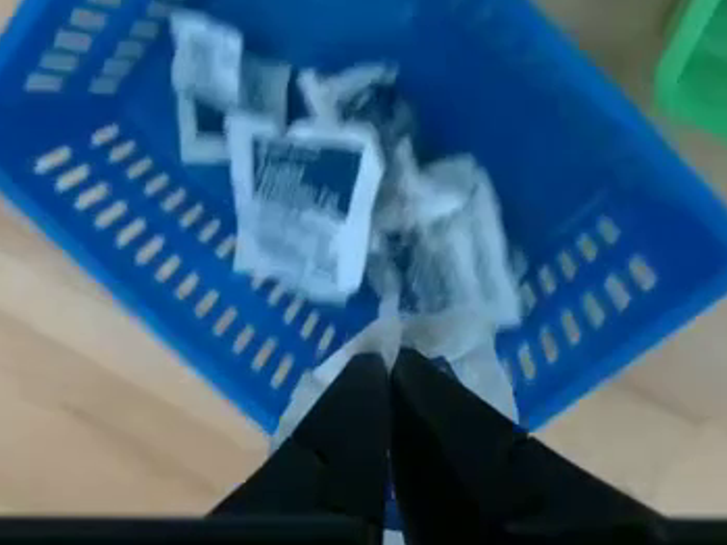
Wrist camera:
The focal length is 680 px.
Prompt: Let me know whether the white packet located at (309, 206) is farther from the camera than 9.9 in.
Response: no

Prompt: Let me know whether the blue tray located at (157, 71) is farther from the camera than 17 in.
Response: no

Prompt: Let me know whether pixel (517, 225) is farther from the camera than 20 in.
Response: no

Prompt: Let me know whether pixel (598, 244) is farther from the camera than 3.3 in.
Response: yes

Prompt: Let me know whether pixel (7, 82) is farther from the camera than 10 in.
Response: no

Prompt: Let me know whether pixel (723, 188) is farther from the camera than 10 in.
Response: no

